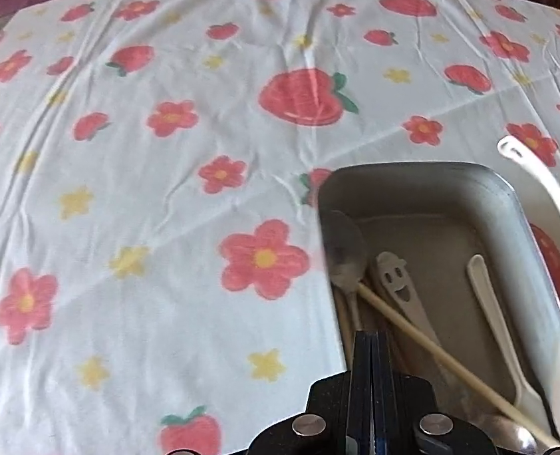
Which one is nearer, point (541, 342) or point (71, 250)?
point (541, 342)

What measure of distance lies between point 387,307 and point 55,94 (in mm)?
374

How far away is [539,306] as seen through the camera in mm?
190

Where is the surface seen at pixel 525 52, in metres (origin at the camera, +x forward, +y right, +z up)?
(0.407, 0.291, 0.224)

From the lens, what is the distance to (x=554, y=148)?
1.029 ft

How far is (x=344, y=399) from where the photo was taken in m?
0.088

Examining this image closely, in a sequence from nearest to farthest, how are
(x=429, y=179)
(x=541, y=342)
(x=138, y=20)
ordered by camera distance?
(x=541, y=342) < (x=429, y=179) < (x=138, y=20)

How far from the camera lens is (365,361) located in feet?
0.333

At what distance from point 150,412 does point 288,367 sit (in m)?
0.084

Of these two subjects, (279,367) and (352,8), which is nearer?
(279,367)

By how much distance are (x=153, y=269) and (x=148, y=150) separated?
105 millimetres

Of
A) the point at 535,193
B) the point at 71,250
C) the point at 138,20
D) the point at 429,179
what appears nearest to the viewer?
the point at 429,179

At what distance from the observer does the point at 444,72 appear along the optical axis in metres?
0.367

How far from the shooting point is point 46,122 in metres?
0.336

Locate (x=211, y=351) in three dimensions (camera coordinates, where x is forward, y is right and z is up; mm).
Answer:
(224, -41, -69)

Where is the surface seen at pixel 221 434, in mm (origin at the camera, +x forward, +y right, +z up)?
(199, -36, -109)

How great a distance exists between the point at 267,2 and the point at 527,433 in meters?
0.493

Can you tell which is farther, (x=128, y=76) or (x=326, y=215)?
(x=128, y=76)

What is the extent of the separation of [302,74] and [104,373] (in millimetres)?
292

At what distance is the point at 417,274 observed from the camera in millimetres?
245

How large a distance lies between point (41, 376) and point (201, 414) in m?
0.110

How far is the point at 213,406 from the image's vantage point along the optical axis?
207 mm

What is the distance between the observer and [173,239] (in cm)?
26.5
